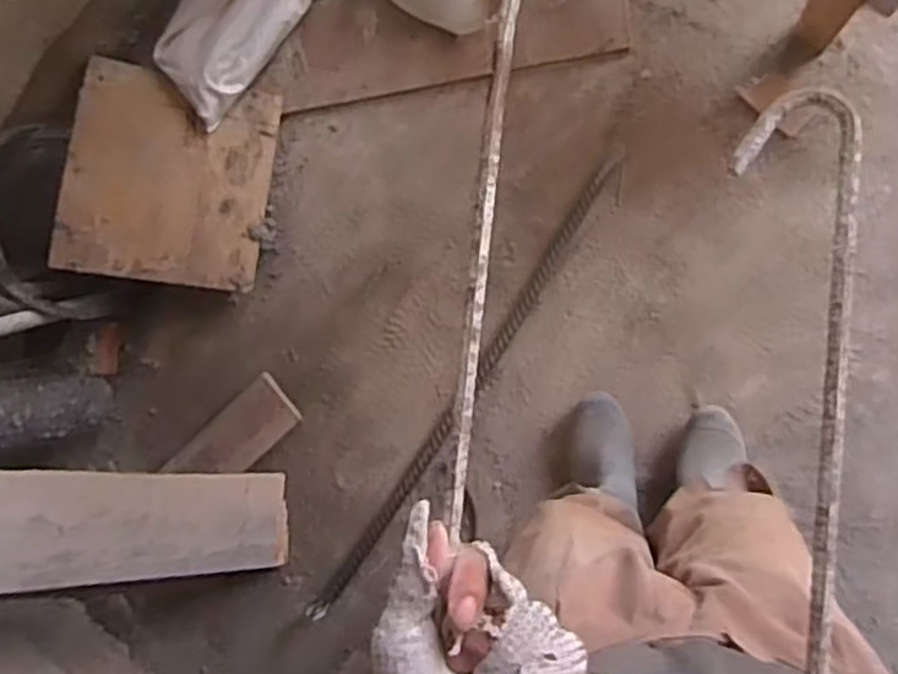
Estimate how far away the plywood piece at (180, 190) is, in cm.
142.2
